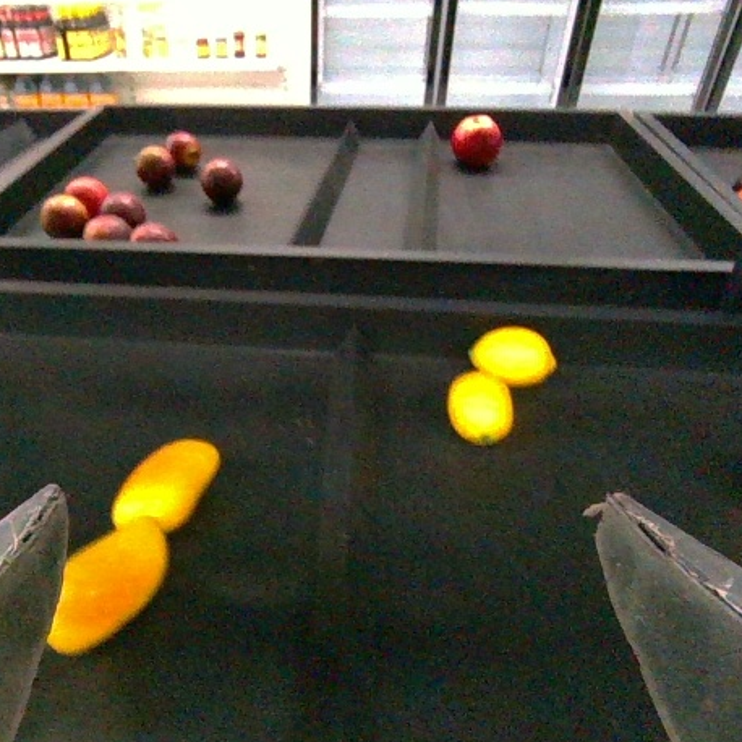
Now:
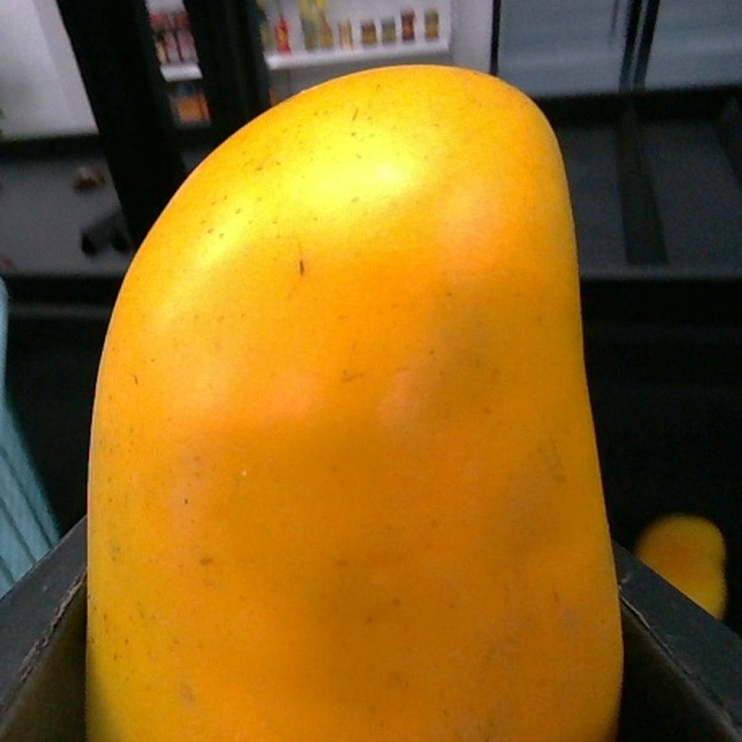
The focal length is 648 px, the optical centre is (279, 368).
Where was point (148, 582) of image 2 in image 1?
moved
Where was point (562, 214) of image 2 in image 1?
moved
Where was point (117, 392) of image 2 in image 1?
moved
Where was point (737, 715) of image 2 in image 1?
on the gripper
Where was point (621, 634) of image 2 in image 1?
on the gripper
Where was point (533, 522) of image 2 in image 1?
moved
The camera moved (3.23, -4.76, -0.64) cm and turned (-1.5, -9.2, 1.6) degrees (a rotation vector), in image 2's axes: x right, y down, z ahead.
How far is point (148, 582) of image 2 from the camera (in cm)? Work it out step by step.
In image 1: it moved, so can't triangulate
Depth by eye ≈ 6.4 cm
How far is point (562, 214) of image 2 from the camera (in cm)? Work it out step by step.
In image 1: it moved, so can't triangulate
Depth by eye ≈ 7.0 cm
